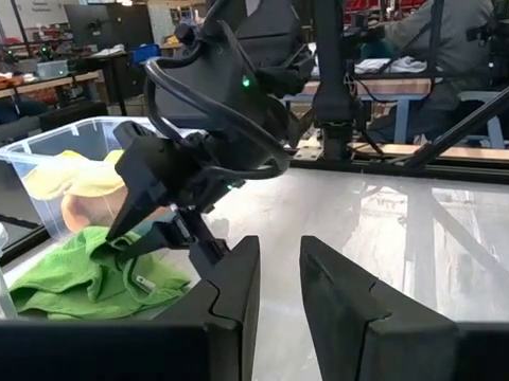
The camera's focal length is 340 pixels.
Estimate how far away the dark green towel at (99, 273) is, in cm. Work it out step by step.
Real size ≈ 19.0 cm
Edges: (25, 273), (182, 273)
Size in pixels = 182 - 25 = 157 px
Depth = focal length * real size / size in pixels = 340 * 19.0 / 157 = 41.1 cm
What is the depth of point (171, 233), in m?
0.309
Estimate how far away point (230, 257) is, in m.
0.087
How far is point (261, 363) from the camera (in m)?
0.307
